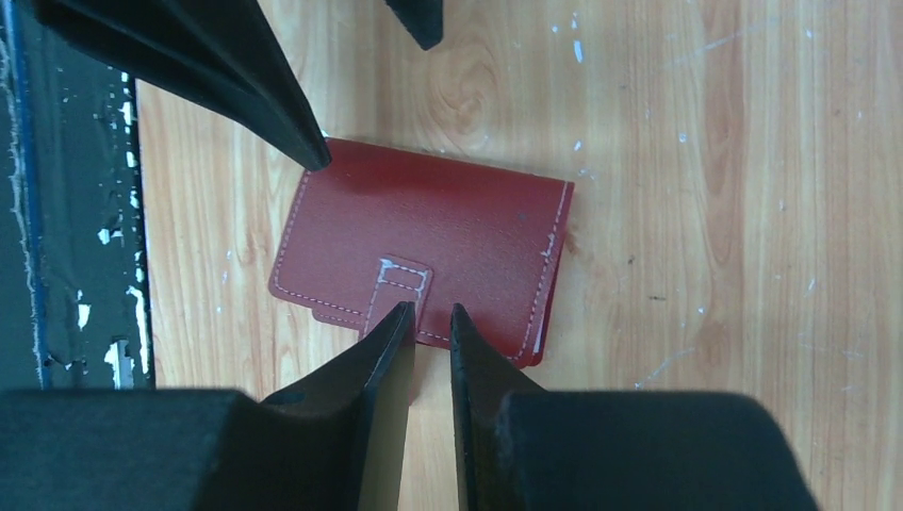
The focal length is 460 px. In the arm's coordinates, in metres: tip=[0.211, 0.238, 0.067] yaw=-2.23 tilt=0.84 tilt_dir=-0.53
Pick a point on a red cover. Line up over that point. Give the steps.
Red cover: at (430, 231)
Going straight down, the gripper lands at: (438, 305)
Gap right in the picture ≈ -0.004 m
Gap up in the picture ≈ 0.028 m
Picture right, in the arm's axes = (cos(yaw), sin(yaw)) = (cos(-2.23), sin(-2.23)) = (-0.612, -0.790)
Picture up, in the arm's axes = (-sin(yaw), cos(yaw)) = (0.790, -0.612)
Move = gap right × picture right + gap up × picture up = -0.004 × (-0.612, -0.790) + 0.028 × (0.790, -0.612) = (0.025, -0.014) m
New position = tip + move = (0.211, 0.238) + (0.025, -0.014) = (0.236, 0.224) m
Distance to move = √(0.025² + (-0.014)²) = 0.029 m
Lined up already (within 0.02 m)? 0.029 ≥ 0.02, so no
